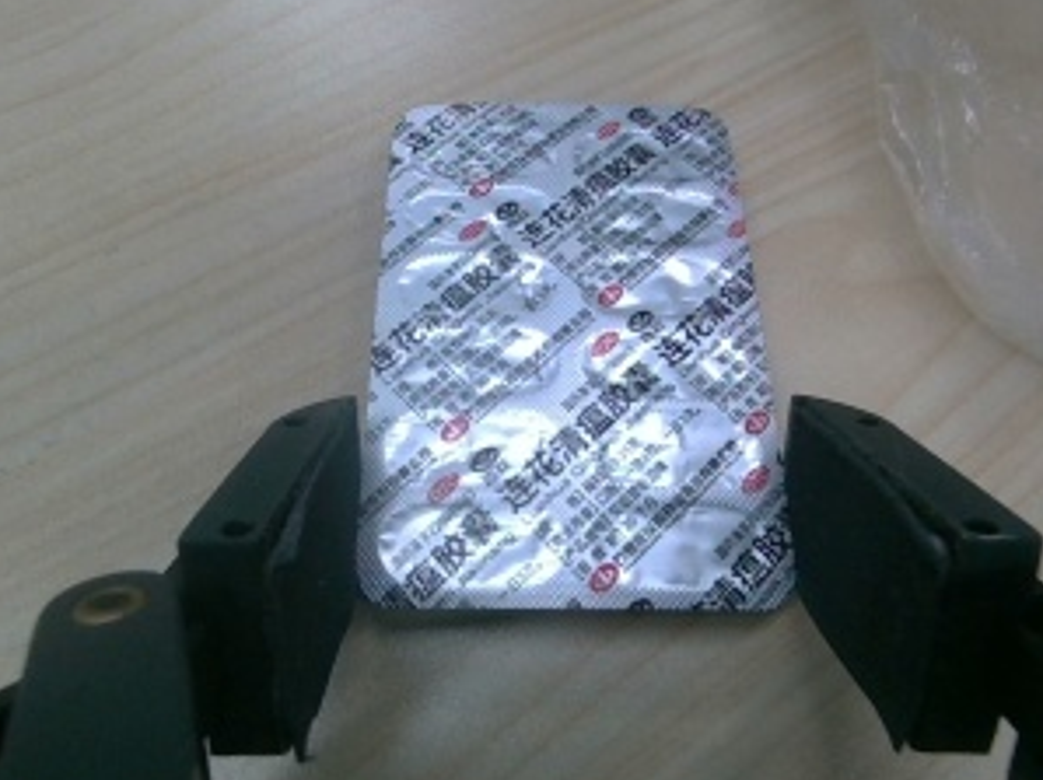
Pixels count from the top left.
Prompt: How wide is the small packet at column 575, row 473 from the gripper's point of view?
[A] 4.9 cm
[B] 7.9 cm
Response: A

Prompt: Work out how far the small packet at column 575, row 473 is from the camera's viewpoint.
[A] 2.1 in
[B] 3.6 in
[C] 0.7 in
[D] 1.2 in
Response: B

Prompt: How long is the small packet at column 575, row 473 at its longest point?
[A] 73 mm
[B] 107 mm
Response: A

